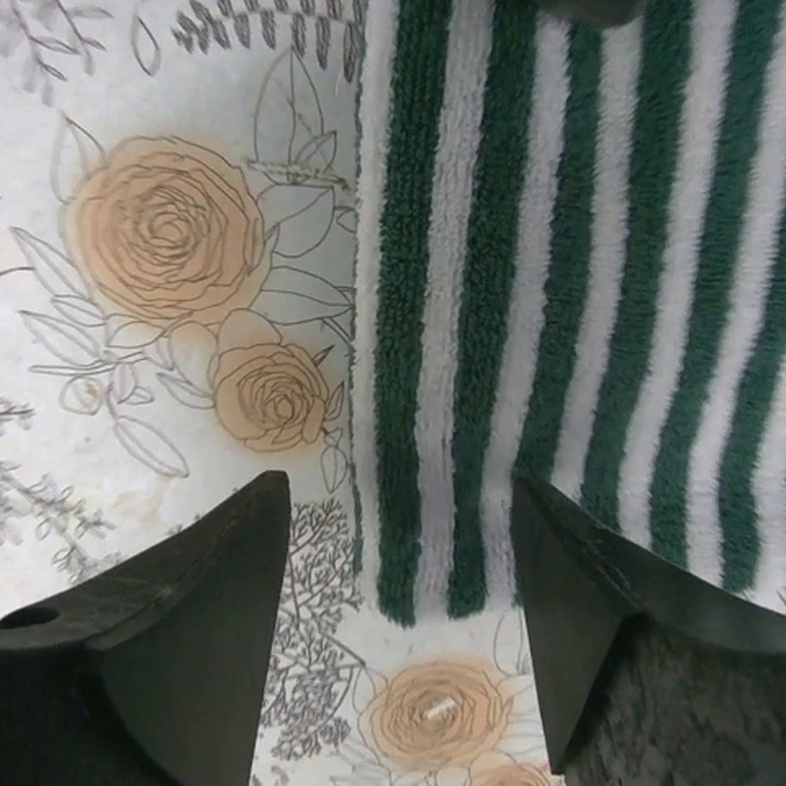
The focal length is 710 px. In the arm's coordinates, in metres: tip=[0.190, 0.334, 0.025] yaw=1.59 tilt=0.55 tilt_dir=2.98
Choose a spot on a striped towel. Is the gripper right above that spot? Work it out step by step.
Striped towel: at (726, 216)
Spot straight below the gripper: (392, 457)
Error right in the picture ~ 0.067 m
Error up in the picture ~ 0.054 m
Picture right, in the arm's axes = (cos(yaw), sin(yaw)) = (cos(1.59), sin(1.59)) = (-0.019, 1.000)
Picture up, in the arm's axes = (-sin(yaw), cos(yaw)) = (-1.000, -0.019)
Move = error right * picture right + error up * picture up = 0.067 * (-0.019, 1.000) + 0.054 * (-1.000, -0.019) = (-0.055, 0.066) m
Goal = tip + move = (0.190, 0.334) + (-0.055, 0.066) = (0.135, 0.400) m
Length of the move = sqrt((-0.055)**2 + 0.066**2) = 0.086 m
Lined up (within 0.02 m)? 0.086 >= 0.02, so no
